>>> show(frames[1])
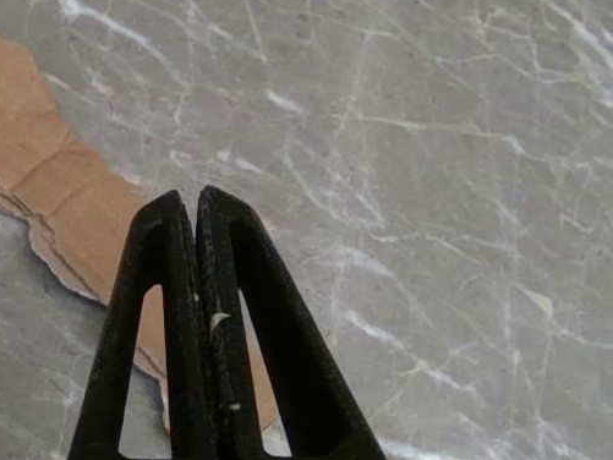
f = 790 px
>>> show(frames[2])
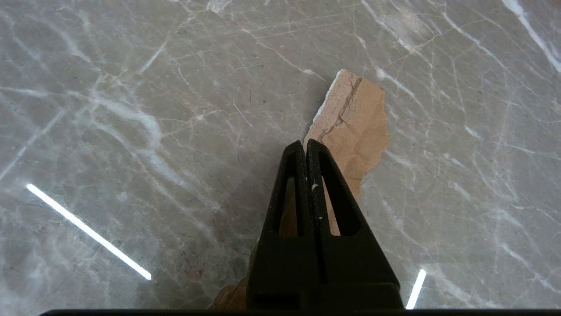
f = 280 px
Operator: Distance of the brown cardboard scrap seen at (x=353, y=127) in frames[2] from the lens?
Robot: 13.3 cm.
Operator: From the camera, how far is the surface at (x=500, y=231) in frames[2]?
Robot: I'd say 14.0 cm.
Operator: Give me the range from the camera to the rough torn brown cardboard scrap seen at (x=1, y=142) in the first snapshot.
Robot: 16.9 cm or so.
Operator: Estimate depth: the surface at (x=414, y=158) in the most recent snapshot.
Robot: Roughly 13.9 cm.
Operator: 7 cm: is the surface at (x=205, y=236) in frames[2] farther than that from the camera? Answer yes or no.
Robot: Yes
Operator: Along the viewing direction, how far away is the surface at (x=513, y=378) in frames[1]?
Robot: Somewhere near 21.9 cm.
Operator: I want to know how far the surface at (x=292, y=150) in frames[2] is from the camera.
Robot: About 11.4 cm from the camera.
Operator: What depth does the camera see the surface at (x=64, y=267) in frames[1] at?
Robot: Estimated at 16.9 cm.
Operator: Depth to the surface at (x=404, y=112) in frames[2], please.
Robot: Roughly 14.8 cm from the viewpoint.
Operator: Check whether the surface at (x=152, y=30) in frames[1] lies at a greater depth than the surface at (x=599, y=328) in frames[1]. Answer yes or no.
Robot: No
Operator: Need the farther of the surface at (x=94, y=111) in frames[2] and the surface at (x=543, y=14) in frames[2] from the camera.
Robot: My answer is the surface at (x=543, y=14) in frames[2].
